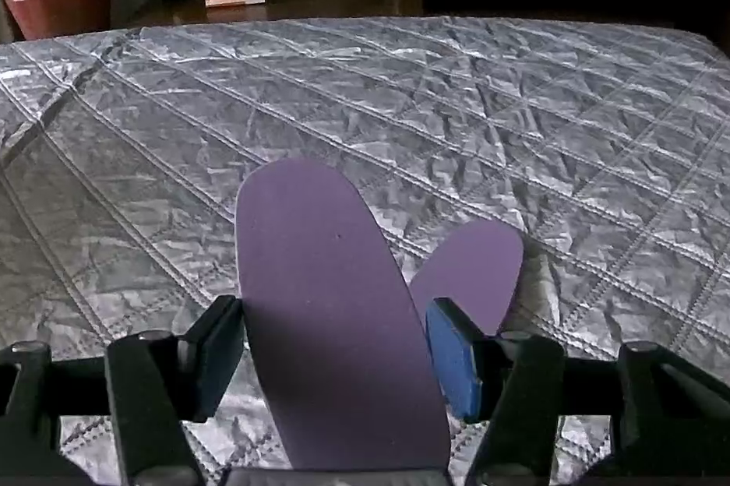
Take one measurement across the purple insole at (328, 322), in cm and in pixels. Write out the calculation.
Physical size: about 4.4 cm
Edges: (249, 344), (412, 300)
Apparent size = sqrt((412 - 249)^2 + (344 - 300)^2) = 169 px
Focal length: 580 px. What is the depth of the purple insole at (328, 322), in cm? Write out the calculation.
Depth = focal length * physical size / apparent size = 580 * 4.4 / 169 = 15.1 cm
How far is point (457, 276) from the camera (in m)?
0.278
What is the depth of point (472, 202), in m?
0.341
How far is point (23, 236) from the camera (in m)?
0.333
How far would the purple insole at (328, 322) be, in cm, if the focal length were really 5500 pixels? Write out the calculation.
Depth = focal length * physical size / apparent size = 5500 * 4.4 / 169 = 143.2 cm
